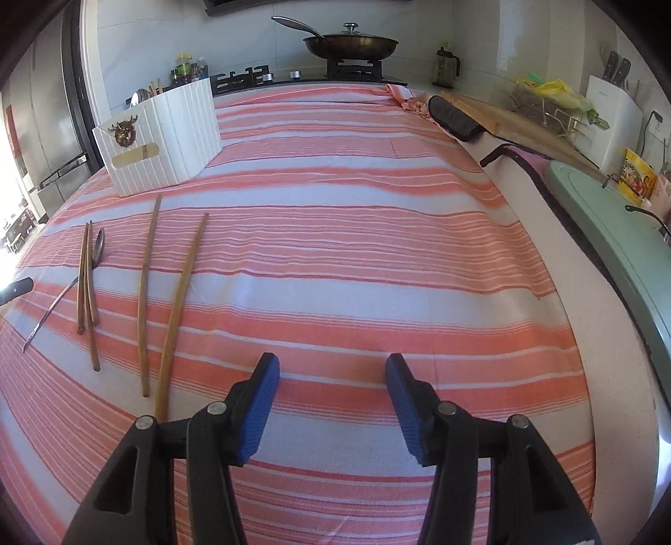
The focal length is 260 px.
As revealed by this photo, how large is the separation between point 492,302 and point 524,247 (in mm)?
78

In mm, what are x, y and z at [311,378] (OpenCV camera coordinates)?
(-10, 43, 119)

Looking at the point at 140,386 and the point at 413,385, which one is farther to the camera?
the point at 140,386

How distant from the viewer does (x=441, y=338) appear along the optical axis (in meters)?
0.129

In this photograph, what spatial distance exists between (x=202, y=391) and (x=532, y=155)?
1.082ft

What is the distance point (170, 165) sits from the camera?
0.241 m

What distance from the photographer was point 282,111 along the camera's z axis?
1.529ft

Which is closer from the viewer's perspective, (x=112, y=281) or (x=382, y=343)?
(x=382, y=343)

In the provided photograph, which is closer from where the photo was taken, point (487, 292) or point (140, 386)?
point (140, 386)

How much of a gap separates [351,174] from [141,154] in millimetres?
262

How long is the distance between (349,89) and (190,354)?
0.634 meters

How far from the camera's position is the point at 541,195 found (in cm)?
13.2

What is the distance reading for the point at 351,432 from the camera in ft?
0.334

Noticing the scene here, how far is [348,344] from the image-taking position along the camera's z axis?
0.130 meters

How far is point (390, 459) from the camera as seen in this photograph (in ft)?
0.302

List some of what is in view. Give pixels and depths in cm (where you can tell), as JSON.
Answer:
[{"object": "counter", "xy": [357, 260], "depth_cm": 16.6}, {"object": "black gas hob", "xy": [293, 77], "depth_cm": 57.5}, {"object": "wooden cutting board", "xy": [516, 122], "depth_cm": 24.4}, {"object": "holder", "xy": [161, 138], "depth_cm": 21.2}, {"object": "white tiled wall", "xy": [251, 37]}, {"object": "lengthwise chopsticks", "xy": [178, 302], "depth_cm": 14.9}]

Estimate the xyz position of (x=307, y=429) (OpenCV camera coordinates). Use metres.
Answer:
(-0.011, 0.063, 0.104)

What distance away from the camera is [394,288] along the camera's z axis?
0.151 meters
